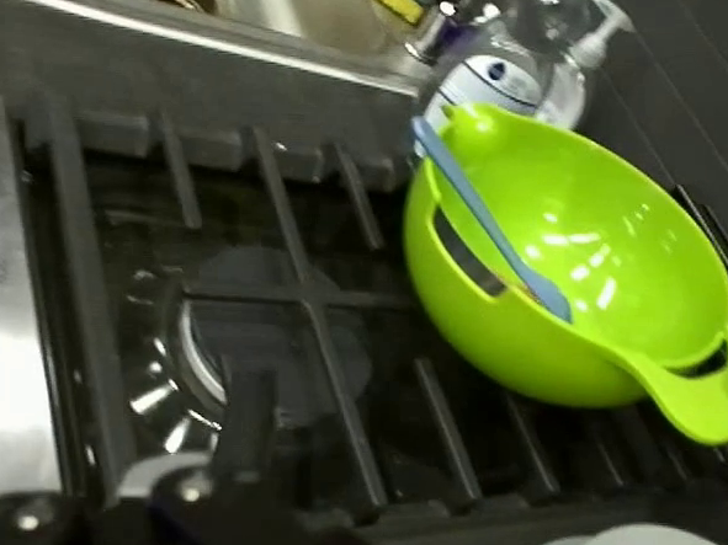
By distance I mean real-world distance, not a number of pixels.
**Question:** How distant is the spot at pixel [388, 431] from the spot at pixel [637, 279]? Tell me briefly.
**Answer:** Best guess: 7.0 inches.

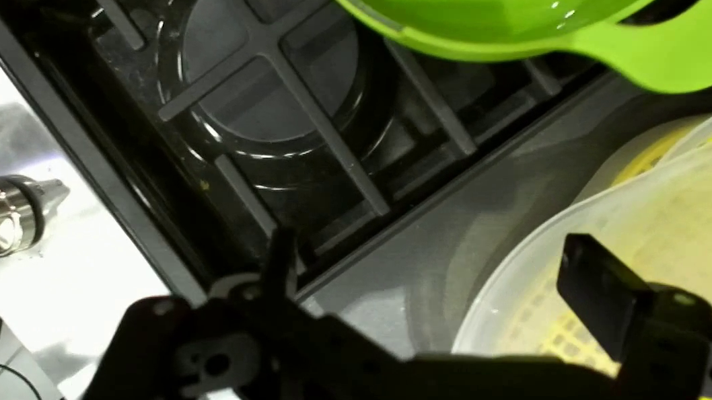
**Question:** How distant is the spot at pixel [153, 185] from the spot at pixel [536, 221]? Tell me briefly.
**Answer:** Best guess: 9.4 inches.

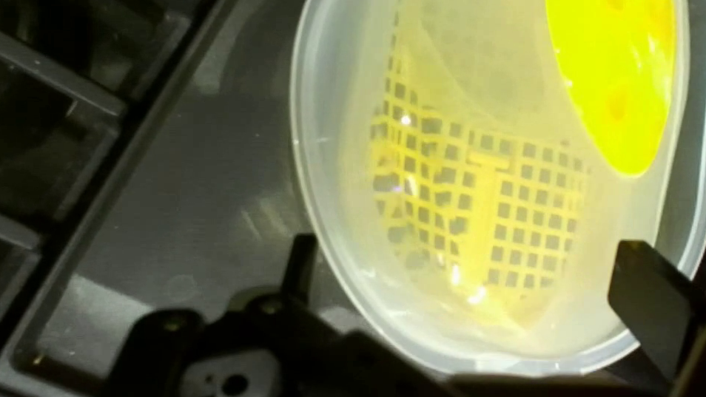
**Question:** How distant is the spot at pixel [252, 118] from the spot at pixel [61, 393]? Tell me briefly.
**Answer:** Best guess: 5.3 inches.

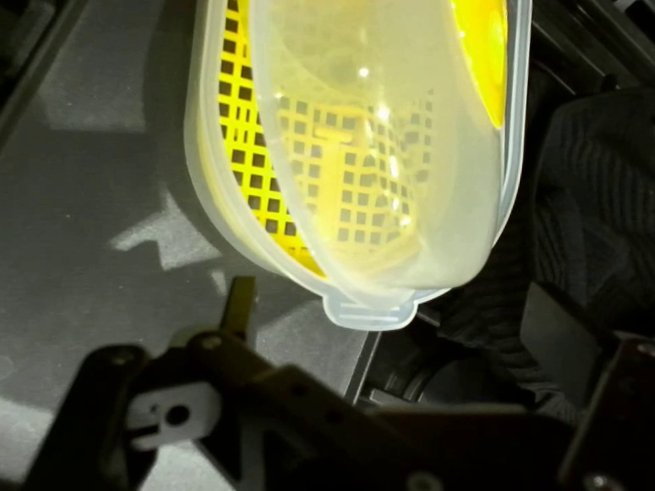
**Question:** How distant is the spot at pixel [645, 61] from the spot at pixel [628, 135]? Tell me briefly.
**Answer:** Best guess: 4.9 inches.

